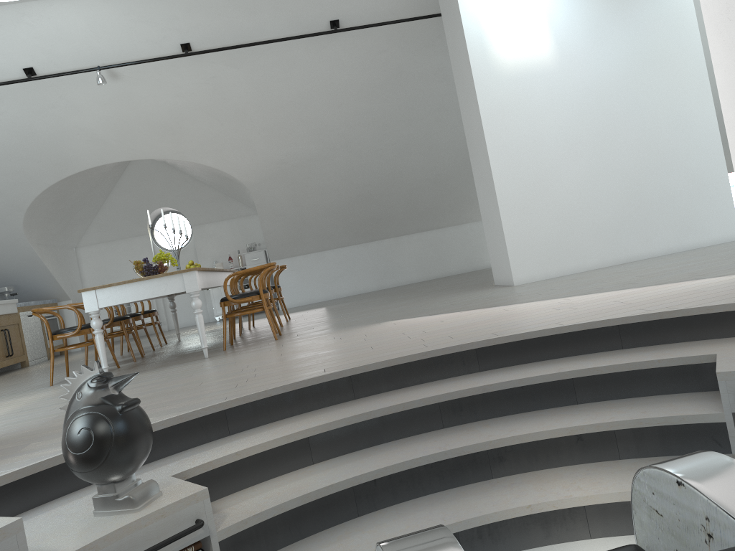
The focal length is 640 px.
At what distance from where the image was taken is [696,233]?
705 centimetres

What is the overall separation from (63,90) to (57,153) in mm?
1076

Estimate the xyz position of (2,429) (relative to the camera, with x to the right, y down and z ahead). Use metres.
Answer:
(-2.16, 1.03, 3.77)

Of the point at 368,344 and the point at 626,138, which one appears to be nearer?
the point at 368,344

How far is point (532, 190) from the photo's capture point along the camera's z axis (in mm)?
6882

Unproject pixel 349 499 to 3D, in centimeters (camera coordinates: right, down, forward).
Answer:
(-8, 105, 274)

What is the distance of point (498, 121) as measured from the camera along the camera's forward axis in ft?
22.5

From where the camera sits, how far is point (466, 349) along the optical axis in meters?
3.59

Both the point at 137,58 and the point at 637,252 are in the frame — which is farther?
the point at 137,58

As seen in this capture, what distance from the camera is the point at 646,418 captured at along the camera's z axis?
2778 millimetres

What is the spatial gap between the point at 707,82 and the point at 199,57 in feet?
19.8

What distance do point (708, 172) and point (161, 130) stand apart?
6943 mm

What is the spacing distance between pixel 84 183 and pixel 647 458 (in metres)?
9.44

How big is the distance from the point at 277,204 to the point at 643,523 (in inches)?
367

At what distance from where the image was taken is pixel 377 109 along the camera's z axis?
9.39 metres

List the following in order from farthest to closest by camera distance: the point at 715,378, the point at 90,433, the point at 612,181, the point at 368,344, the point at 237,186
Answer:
1. the point at 237,186
2. the point at 612,181
3. the point at 368,344
4. the point at 715,378
5. the point at 90,433

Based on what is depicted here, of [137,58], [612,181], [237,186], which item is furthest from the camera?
[237,186]

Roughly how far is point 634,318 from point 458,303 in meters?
2.70

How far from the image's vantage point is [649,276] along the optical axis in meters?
5.17

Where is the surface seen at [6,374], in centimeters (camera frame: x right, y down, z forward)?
(-488, 160, 858)

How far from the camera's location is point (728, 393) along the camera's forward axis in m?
2.64

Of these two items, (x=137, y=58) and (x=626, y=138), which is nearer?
(x=626, y=138)

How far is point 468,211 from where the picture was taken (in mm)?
11730
